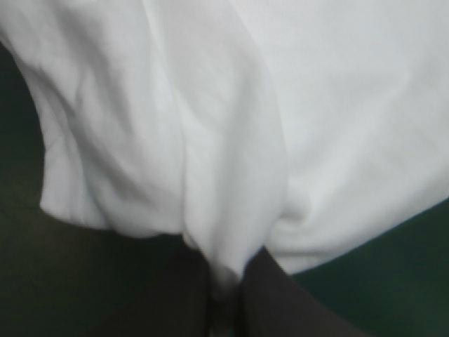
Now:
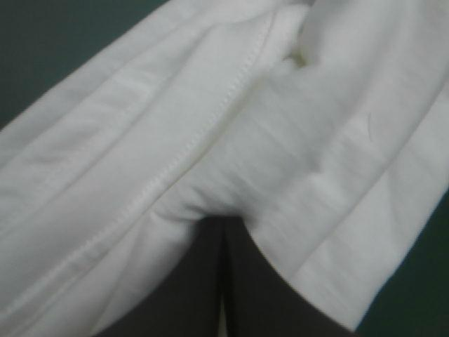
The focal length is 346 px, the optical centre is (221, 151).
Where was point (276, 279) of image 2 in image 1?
on the gripper
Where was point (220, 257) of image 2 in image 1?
on the gripper
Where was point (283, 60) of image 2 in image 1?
out of view
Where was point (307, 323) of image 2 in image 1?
on the gripper
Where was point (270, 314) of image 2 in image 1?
on the gripper
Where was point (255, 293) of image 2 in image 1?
on the gripper
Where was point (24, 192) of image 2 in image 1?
out of view
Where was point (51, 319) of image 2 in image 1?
out of view
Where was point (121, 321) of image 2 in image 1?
on the gripper
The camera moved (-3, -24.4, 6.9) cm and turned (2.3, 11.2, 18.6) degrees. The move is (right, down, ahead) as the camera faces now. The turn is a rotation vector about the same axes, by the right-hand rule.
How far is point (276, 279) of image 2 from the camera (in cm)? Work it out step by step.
Match in image 1: it moves with the camera, so can't triangulate
Depth ≈ 7.9 cm
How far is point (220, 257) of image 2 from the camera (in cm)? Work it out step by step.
Match in image 1: it moves with the camera, so can't triangulate
Depth ≈ 9.7 cm
